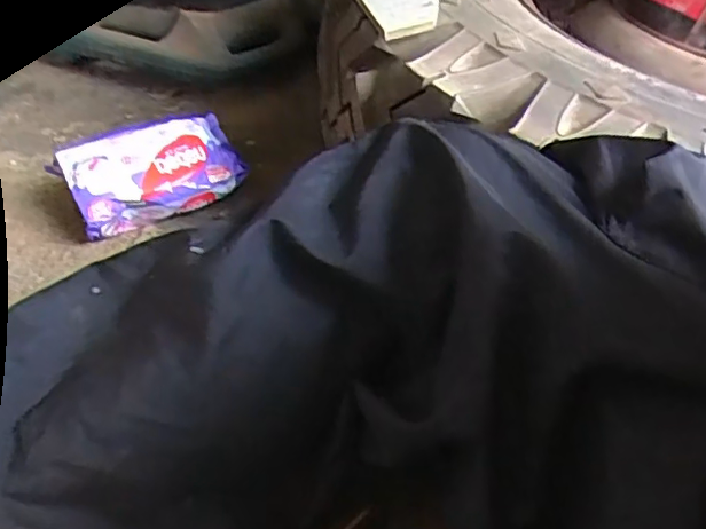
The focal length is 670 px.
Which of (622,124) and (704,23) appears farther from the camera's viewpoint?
(704,23)

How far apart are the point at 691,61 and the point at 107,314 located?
0.512 meters

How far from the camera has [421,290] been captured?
0.344 metres

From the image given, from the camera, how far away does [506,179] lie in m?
0.350

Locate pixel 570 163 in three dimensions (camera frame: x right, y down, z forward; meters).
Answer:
(0.123, -0.057, 0.381)

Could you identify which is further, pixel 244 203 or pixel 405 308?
pixel 244 203

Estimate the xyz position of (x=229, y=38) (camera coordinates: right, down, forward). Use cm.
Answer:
(-14.3, -26.3, 78.3)

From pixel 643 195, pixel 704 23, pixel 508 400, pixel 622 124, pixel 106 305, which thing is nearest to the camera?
pixel 508 400

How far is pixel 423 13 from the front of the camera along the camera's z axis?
49.8cm

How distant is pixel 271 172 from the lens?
28.53 inches

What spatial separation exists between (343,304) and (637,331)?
145 mm

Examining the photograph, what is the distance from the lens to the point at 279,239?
353 millimetres

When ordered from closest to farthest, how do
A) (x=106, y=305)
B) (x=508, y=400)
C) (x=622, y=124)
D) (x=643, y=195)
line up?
(x=508, y=400) < (x=643, y=195) < (x=106, y=305) < (x=622, y=124)

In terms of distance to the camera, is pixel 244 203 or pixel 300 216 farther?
pixel 244 203

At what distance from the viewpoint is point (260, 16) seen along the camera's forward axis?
76.3 cm

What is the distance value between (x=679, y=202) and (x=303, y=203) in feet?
0.628

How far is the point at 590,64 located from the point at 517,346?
0.824 feet

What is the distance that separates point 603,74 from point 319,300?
0.258 m

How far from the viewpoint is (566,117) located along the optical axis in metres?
0.435

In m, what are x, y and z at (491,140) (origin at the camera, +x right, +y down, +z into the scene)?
(0.077, -0.069, 0.375)

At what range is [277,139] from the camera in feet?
2.597

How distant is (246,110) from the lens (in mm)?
767

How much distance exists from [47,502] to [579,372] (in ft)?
0.871
